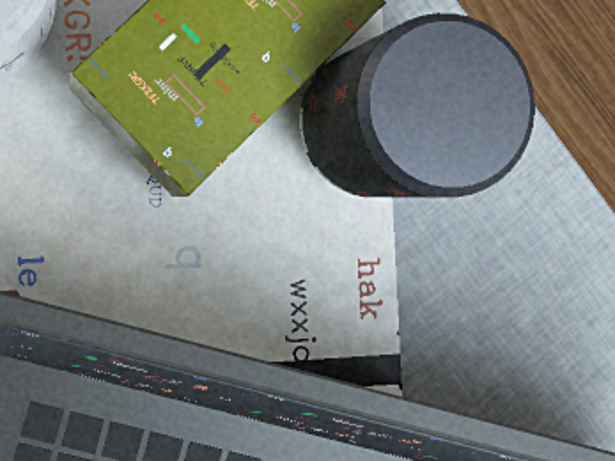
How far does the camera sit from pixel column 288, row 116?
[1] 52 cm [2] 92 cm
[1] 52 cm
Checking: how far is the box at column 224, row 43 from my camera right now?
[1] 118 cm [2] 72 cm [3] 27 cm [4] 44 cm
[4] 44 cm
depth from camera for pixel column 454, row 179
[1] 42 cm [2] 79 cm [3] 150 cm [4] 283 cm
[1] 42 cm
What's the camera depth reading for pixel column 403, row 71?
[1] 20 cm [2] 42 cm
[2] 42 cm
please estimate depth for pixel column 447, row 139
[1] 12 cm [2] 79 cm [3] 22 cm [4] 42 cm
[4] 42 cm
Please report the distance between the lens and pixel column 208, row 80.
[1] 85 cm [2] 44 cm
[2] 44 cm
Pixel column 264, row 259 vs pixel column 215, row 135, which is nearer the lens?
[1] pixel column 215, row 135 [2] pixel column 264, row 259
[1] pixel column 215, row 135
